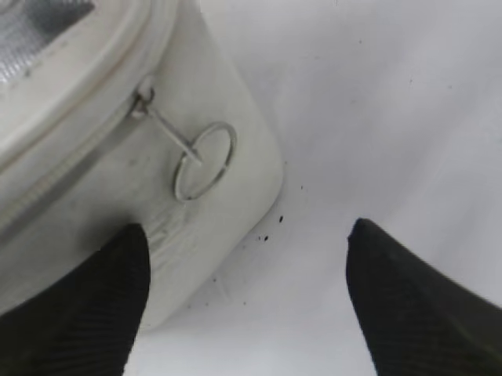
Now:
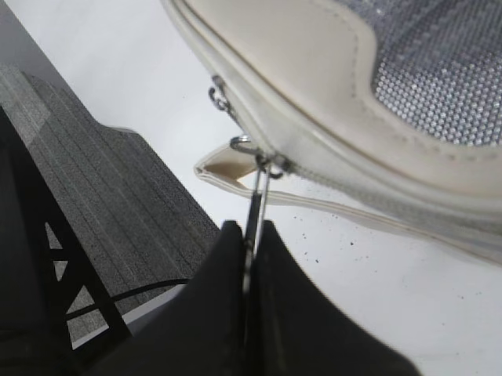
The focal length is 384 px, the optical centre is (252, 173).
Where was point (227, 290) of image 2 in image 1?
on the gripper
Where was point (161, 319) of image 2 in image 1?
on the gripper
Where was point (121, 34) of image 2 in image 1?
out of view
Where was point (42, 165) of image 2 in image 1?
out of view
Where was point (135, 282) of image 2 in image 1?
out of view
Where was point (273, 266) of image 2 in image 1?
on the gripper
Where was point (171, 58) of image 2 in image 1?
out of view
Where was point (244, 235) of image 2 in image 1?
on the gripper
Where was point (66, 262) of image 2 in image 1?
out of view
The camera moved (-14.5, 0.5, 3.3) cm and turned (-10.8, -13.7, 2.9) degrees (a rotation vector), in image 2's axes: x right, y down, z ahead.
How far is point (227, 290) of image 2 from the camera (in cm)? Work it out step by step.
Same point in image 1: it moves with the camera, so can't triangulate
Estimated depth ≈ 8.1 cm
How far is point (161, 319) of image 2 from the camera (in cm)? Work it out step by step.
Same point in image 1: it moves with the camera, so can't triangulate
Estimated depth ≈ 7.1 cm
